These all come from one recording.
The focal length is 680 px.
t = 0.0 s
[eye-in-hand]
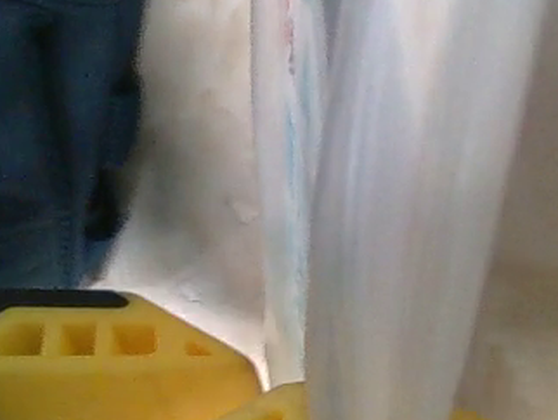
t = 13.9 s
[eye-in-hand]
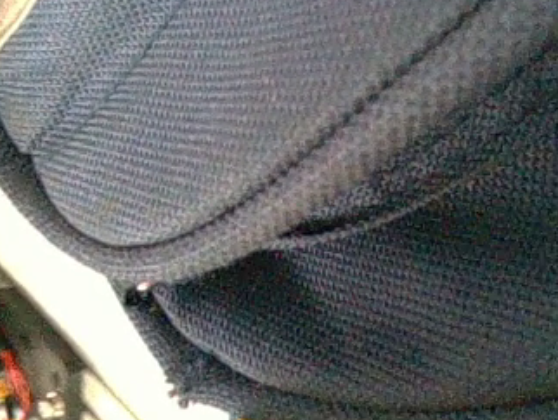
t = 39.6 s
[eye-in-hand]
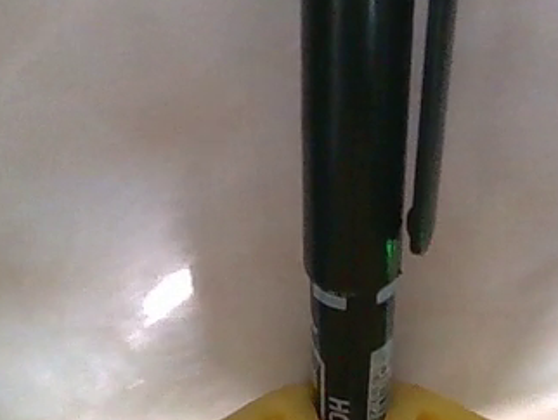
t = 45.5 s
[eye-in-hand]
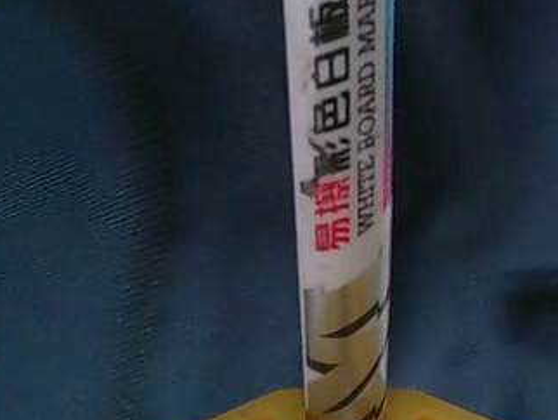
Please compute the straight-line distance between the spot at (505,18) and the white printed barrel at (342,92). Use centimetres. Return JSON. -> {"estimate_cm": 12.3}
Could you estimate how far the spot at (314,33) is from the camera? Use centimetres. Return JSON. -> {"estimate_cm": 5.9}
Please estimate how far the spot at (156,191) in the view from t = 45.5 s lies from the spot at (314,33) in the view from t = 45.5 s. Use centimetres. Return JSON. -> {"estimate_cm": 13.3}
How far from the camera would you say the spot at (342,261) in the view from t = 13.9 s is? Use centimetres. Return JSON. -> {"estimate_cm": 8.4}
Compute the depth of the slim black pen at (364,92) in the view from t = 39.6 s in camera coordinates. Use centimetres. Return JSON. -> {"estimate_cm": 6.0}
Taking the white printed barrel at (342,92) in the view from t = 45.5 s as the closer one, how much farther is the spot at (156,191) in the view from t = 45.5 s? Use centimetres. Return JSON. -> {"estimate_cm": 12.6}
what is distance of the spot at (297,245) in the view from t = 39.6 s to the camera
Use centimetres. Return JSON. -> {"estimate_cm": 8.3}
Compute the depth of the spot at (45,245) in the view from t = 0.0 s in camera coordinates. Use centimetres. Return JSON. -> {"estimate_cm": 20.1}
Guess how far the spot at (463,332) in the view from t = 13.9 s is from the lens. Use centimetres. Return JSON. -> {"estimate_cm": 7.6}
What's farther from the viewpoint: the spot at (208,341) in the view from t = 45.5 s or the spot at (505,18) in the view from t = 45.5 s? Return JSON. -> {"estimate": "spot at (208,341) in the view from t = 45.5 s"}
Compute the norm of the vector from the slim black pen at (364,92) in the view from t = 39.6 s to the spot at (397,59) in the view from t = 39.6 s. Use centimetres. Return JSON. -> {"estimate_cm": 0.4}
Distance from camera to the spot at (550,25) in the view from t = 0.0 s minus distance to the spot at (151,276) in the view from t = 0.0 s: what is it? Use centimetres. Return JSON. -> {"estimate_cm": -14.3}
